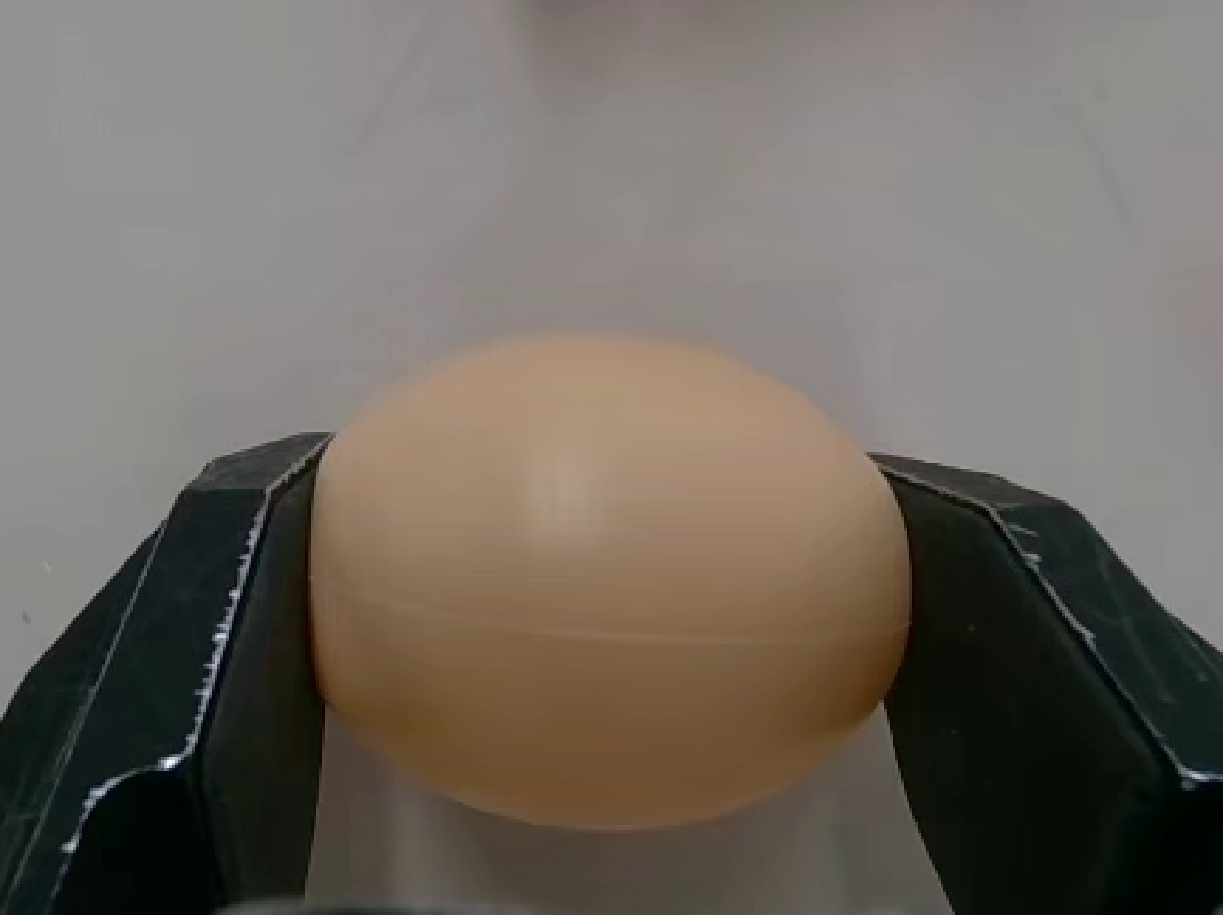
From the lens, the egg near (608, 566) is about 3 inches away.
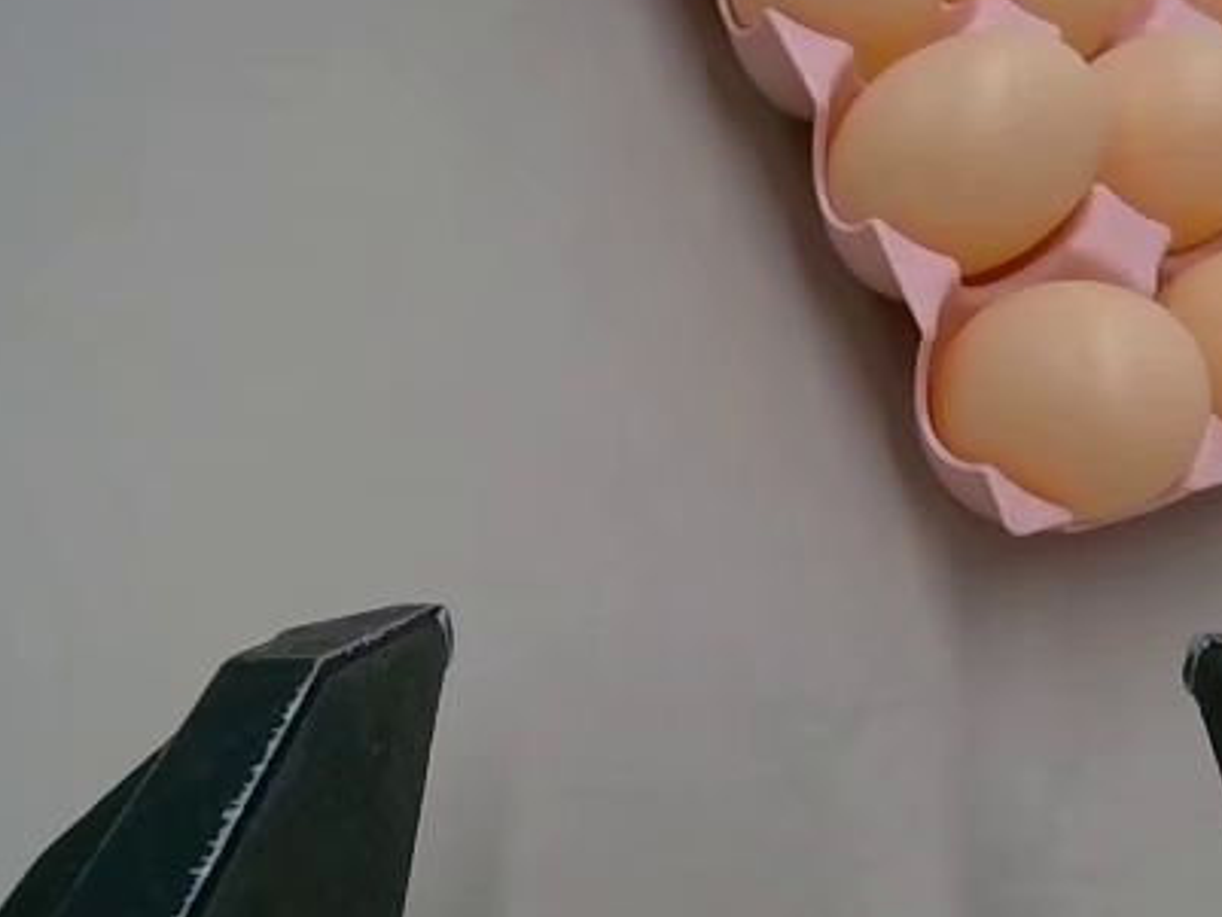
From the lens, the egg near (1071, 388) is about 7 inches away.
